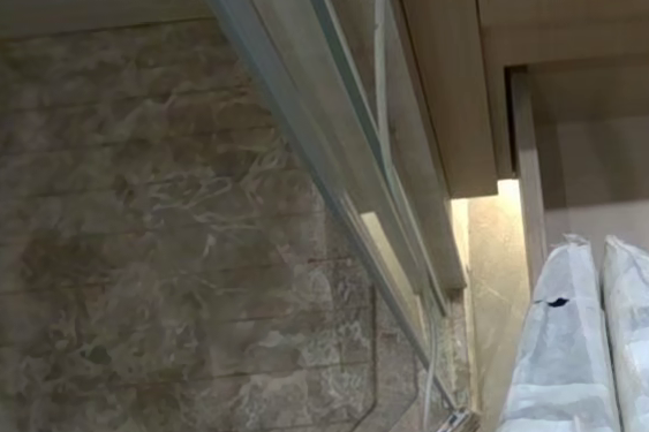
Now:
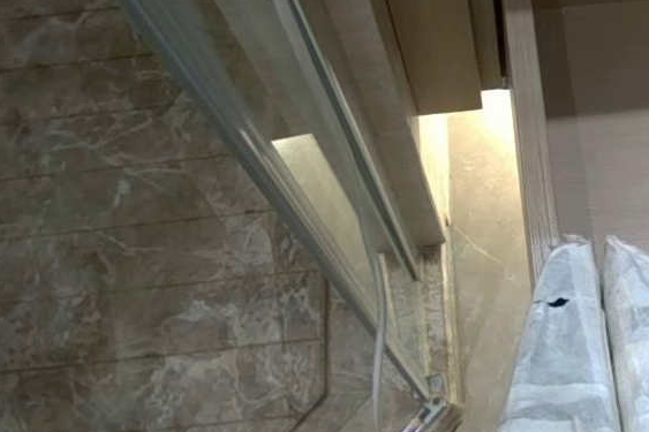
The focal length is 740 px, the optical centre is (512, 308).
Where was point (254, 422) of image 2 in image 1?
[320, 425]
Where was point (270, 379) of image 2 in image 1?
[332, 392]
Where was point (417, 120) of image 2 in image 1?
[449, 201]
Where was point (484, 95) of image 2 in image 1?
[500, 183]
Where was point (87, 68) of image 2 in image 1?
[176, 142]
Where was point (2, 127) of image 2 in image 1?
[111, 190]
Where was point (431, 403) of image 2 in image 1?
[458, 412]
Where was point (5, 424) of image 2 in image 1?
[128, 427]
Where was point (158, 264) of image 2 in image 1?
[240, 302]
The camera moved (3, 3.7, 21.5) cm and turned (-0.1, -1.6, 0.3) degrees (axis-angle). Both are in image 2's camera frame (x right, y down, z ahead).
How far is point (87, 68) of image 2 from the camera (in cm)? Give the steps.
In image 1: (176, 142)
Lens distortion: small
Corrected for the turn = (176, 142) rotated by (0.1, 1.6, -0.3) degrees = (200, 144)
Shift in x = 200 - 87 = 113 px
Pixels from centre = 200 - 512 = -312 px
Depth = (focal length * move right - pixels from centre * move ahead) / shift = (740 * 3 - (-312) * 21.5) / 113 = (2220 - (-6708)) / 113 = 8928 / 113 = 79.0 cm
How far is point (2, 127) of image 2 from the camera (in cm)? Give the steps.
In image 1: (111, 190)
Lens distortion: small
Corrected for the turn = (111, 190) rotated by (0.1, 1.6, -0.3) degrees = (137, 192)
Shift in x = 137 - 2 = 135 px
Pixels from centre = 137 - 512 = -375 px
Depth = (focal length * move right - pixels from centre * move ahead) / shift = (740 * 3 - (-375) * 21.5) / 135 = (2220 - (-8062.5)) / 135 = 10282.5 / 135 = 76.2 cm
